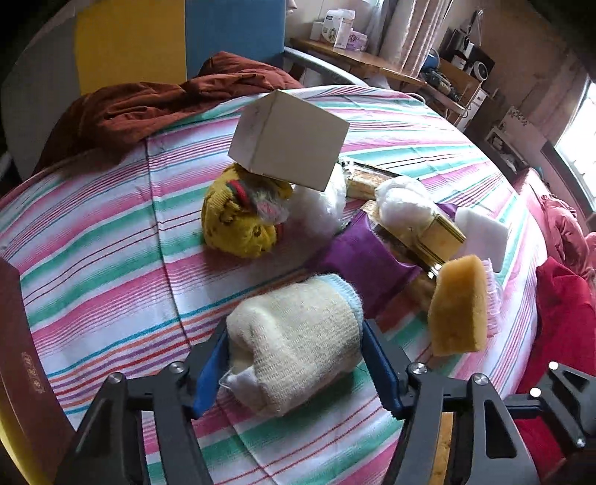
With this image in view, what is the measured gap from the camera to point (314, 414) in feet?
0.368

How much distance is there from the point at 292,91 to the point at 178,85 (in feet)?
0.588

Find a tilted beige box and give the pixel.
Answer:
(291, 142)

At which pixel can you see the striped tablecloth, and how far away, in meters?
(112, 231), 0.142 meters

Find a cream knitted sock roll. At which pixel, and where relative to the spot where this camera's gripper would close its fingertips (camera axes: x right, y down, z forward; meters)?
[298,336], offset (0.001, -0.002, -0.035)

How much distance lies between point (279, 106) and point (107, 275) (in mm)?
162

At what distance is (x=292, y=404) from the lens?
8.8cm

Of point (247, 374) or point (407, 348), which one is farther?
point (407, 348)

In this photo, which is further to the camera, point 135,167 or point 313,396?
point 135,167

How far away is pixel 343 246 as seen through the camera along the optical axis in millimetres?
143

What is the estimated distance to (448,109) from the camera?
4.155ft

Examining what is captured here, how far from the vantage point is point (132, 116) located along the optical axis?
16.9cm

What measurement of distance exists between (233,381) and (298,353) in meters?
0.032

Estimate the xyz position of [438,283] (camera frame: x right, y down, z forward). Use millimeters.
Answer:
(83, 13, 114)

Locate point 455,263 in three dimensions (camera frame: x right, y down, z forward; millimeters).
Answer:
(90, 1, 107)

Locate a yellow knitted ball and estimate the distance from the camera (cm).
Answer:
(242, 220), 11.9 cm

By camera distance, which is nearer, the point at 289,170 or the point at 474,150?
the point at 289,170

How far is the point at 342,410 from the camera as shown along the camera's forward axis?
4.55 inches

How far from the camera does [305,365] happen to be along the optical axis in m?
0.090

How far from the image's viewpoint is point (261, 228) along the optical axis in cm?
13.4

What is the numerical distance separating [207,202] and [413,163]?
28.7 centimetres

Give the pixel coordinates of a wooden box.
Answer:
[22,358]
